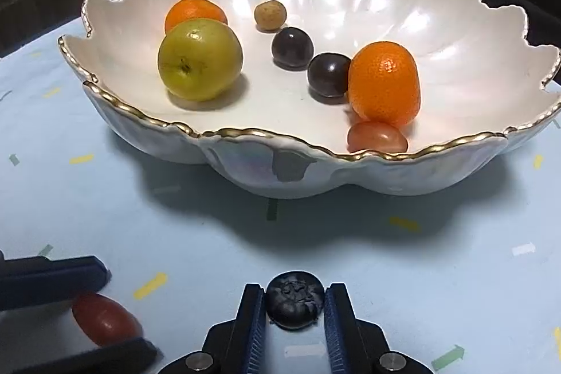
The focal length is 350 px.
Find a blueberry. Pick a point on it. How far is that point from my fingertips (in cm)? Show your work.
Where the fingertips would meet: at (297, 296), depth ~ 12.9 cm
Blueberry: at (294, 300), depth ~ 11.8 cm
Ahead = object depth - fingertip depth = 11.8 - 12.9 = -1.1 cm
Right of the fingertips ~ -0.1 cm
Down from the fingertips ~ -0.2 cm
Straight-line distance = sqrt(ahead**2 + right**2 + down**2) = sqrt((-1.1)**2 + (-0.1)**2 + (-0.2)**2) = 1.1 cm
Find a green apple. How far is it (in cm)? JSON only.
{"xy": [200, 67], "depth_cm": 16.9}
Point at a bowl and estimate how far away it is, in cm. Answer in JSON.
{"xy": [489, 154], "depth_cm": 9.8}
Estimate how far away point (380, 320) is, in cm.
12.4
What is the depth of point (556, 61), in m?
0.14
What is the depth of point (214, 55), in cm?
16.8
